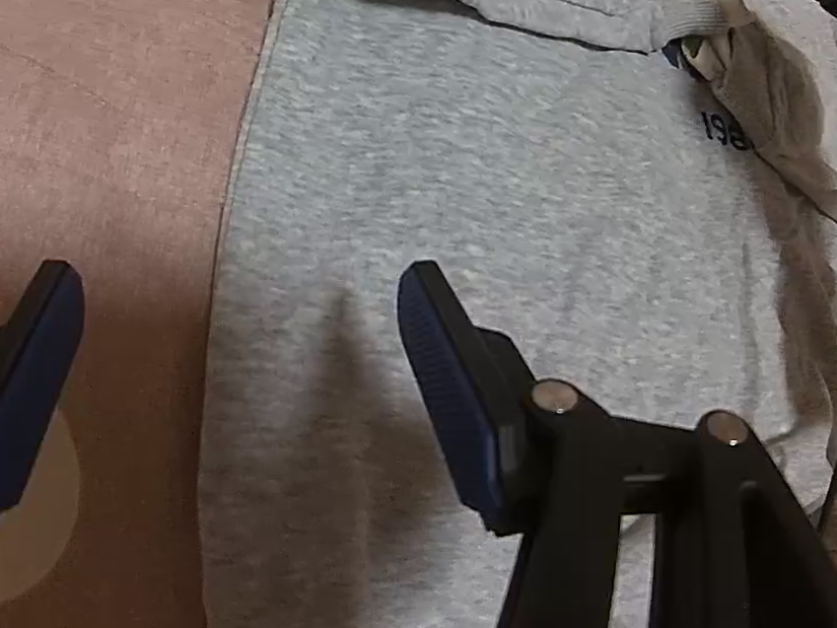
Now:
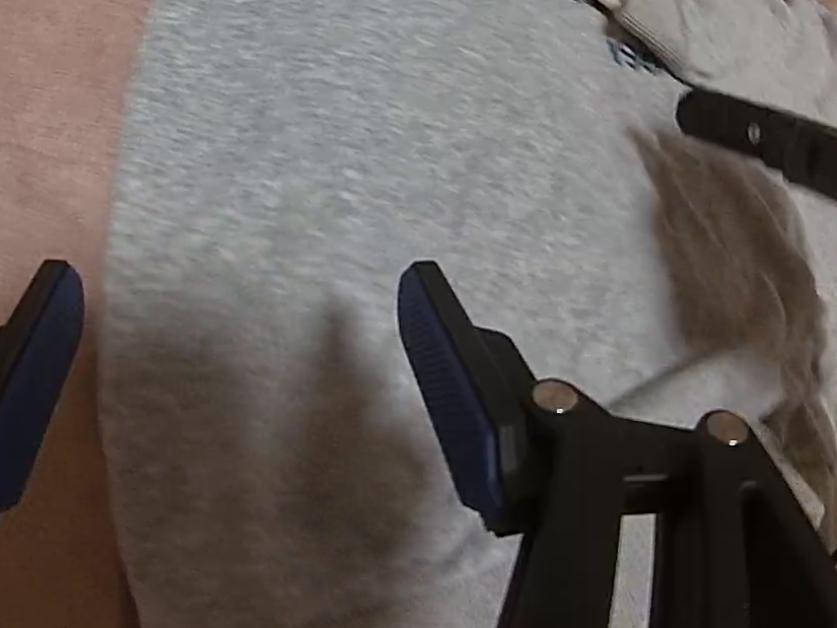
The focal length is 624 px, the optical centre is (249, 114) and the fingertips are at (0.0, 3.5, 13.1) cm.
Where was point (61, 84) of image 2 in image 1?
[163, 117]
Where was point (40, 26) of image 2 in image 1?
[140, 45]
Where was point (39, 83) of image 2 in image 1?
[137, 113]
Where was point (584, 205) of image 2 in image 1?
[677, 290]
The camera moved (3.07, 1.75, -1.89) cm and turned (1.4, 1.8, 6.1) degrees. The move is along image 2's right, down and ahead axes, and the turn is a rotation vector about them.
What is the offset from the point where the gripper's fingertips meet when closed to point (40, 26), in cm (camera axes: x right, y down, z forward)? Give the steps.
Same point in image 1: (140, 45)
Lens distortion: too large to triangulate
Depth ≈ 20.4 cm
Right of the camera ≈ -7.2 cm
Down from the camera ≈ -3.0 cm
Offset = (right, down, depth) - fingertips = (-7.2, -3.0, 20.4) - (0.0, 3.5, 13.1) = (-7.2, -6.5, 7.3) cm
If I closed now, would that point be between the fingertips? no
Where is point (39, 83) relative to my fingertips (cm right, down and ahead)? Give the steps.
Same point in image 1: (137, 113)
Lens distortion: too large to triangulate
Depth ≈ 19.2 cm
Right of the camera ≈ -6.7 cm
Down from the camera ≈ -1.0 cm
Offset = (right, down, depth) - fingertips = (-6.7, -1.0, 19.2) - (0.0, 3.5, 13.1) = (-6.7, -4.5, 6.1) cm
If I closed now, would that point be between the fingertips? no
